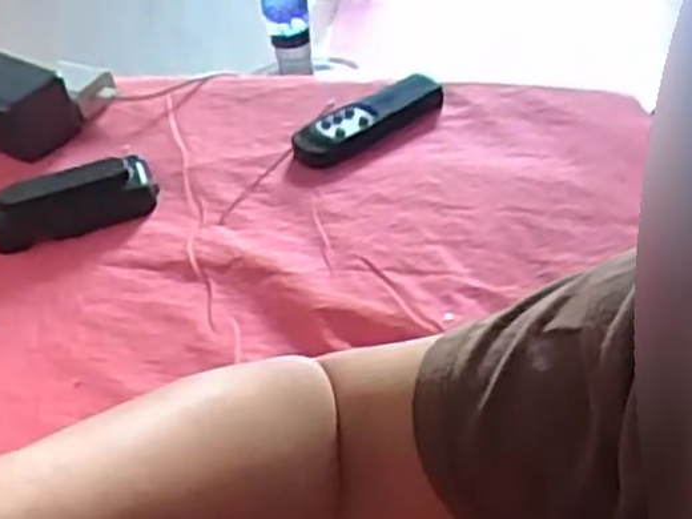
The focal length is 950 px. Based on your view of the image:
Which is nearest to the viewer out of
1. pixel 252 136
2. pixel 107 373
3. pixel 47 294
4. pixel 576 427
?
pixel 576 427

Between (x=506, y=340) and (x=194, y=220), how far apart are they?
1.012ft

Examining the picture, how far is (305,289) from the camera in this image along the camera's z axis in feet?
1.763

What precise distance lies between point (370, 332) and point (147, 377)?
121 millimetres

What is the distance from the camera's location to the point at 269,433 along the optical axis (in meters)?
0.337

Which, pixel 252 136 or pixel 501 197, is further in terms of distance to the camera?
pixel 252 136

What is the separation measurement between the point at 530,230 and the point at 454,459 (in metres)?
0.256

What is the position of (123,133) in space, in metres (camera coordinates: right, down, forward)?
(-0.163, -0.092, 0.692)

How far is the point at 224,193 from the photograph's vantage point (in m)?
0.620

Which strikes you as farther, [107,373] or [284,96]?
[284,96]

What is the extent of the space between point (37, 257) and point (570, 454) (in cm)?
38.7

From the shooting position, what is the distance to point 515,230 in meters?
0.561

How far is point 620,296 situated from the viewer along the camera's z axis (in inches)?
12.45

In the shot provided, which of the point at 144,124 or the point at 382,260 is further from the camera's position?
the point at 144,124

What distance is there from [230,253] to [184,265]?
0.094ft

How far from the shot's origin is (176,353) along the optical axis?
512 mm

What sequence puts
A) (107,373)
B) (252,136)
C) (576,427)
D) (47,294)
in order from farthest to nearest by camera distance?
1. (252,136)
2. (47,294)
3. (107,373)
4. (576,427)

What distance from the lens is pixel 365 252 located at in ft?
1.815

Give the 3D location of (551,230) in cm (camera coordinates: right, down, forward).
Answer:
(12.1, -1.7, 56.0)

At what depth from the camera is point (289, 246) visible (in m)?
0.572

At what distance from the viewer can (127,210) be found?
2.025 ft

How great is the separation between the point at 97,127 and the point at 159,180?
0.294ft

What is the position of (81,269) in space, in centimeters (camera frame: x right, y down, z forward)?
(-16.0, 0.6, 57.1)
